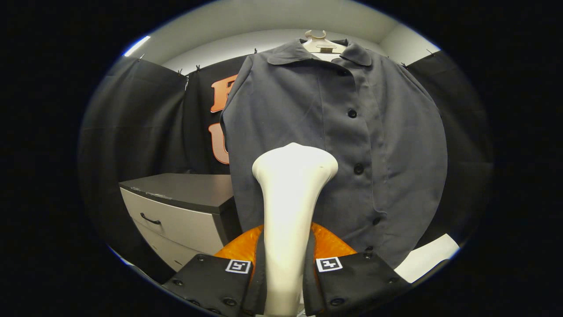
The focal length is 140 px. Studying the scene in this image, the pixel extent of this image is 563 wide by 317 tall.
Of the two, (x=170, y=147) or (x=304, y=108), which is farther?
(x=170, y=147)

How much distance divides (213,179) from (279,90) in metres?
0.346

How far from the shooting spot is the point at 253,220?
0.203 metres

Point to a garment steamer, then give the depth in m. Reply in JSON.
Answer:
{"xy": [292, 193], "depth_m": 0.121}

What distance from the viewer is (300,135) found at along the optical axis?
0.673 feet

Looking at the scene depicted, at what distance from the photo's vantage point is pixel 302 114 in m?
0.207

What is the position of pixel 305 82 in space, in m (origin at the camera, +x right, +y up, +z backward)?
(0.036, 0.158, -0.203)

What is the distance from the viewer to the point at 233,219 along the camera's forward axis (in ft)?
0.760

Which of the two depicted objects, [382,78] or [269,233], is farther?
[382,78]

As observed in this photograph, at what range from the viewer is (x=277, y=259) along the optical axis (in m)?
0.083

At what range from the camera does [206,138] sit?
91.3 cm

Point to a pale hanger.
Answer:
(320, 43)

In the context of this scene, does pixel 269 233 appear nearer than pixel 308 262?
No

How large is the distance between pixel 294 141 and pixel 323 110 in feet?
0.232

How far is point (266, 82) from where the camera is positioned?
0.704 feet

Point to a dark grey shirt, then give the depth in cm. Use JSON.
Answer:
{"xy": [334, 145], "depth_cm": 19.8}

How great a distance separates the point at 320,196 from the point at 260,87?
8.91 inches

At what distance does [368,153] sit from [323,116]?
93mm

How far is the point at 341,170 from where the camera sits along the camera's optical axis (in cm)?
19.3

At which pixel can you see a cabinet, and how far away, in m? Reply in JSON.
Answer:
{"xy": [176, 207], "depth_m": 0.208}

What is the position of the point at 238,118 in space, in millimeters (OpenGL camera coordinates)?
(-72, 82, -207)
